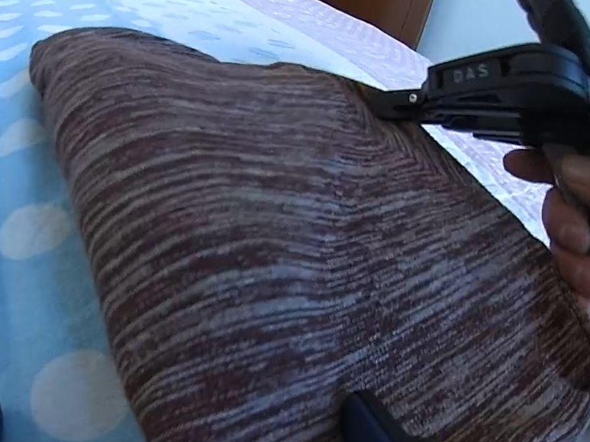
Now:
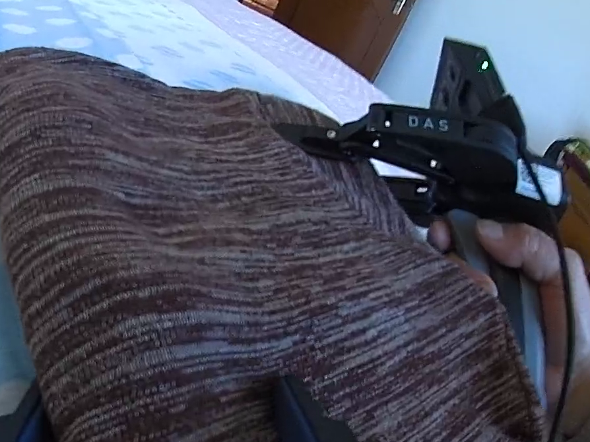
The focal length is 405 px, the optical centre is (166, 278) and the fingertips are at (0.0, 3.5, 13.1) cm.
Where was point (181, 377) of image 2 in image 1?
[262, 335]
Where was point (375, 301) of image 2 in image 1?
[433, 253]
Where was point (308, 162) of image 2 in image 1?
[362, 122]
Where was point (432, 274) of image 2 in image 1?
[489, 224]
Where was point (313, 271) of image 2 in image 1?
[373, 225]
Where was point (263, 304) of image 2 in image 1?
[326, 261]
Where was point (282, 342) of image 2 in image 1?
[345, 299]
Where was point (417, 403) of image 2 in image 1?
[482, 356]
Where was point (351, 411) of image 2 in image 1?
[418, 367]
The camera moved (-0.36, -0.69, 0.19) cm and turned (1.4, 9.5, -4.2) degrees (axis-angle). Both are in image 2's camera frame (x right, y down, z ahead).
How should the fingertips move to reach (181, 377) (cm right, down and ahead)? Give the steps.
Same point in image 1: (262, 335)
Lens distortion: small
Without the rotation = (262, 335) rotated by (-1.4, -9.5, 4.2) degrees = (189, 348)
Disparity in y = 348 - 377 = -29 px
Pixels from centre = 348 - 278 = 70 px
Depth = (focal length × move down - pixels from centre × move ahead) / disparity = (405 × (-0.69) - 70 × 0.19) / (-29) = (-279.45 - 13.3) / (-29) = -292.75 / (-29) = 10.1 cm
Right of the camera = (x - centre x) × depth / focal length = (181 - 166) × 10.1 / 405 = 0.4 cm
Down from the camera = (y - centre y) × depth / focal length = (377 - 278) × 10.1 / 405 = 2.5 cm
From the fingertips = (right, down, depth) - fingertips = (0.4, 2.5, 10.1) - (0.0, 3.5, 13.1) = (0.4, -1.0, -3.0) cm
Between the fingers? maybe
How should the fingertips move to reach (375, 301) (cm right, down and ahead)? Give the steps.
Same point in image 1: (433, 253)
Lens distortion: too large to triangulate
Depth by eye ≈ 14.4 cm
Right of the camera ≈ 8.2 cm
Down from the camera ≈ 0.9 cm
From the fingertips = (right, down, depth) - fingertips = (8.2, 0.9, 14.4) - (0.0, 3.5, 13.1) = (8.2, -2.6, 1.3) cm
Between the fingers? no
